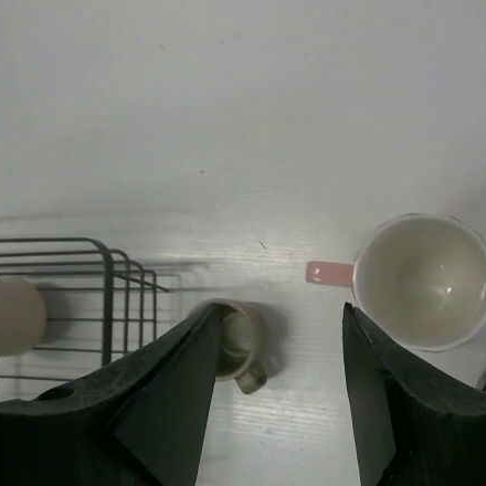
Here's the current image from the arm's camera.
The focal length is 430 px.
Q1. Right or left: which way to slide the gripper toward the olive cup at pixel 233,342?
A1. It's left for the olive cup at pixel 233,342.

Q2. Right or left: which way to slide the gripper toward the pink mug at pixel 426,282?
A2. It's right for the pink mug at pixel 426,282.

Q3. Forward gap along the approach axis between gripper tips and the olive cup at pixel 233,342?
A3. 11.3 centimeters ahead.

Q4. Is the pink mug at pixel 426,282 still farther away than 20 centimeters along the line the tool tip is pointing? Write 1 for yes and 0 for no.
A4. 0

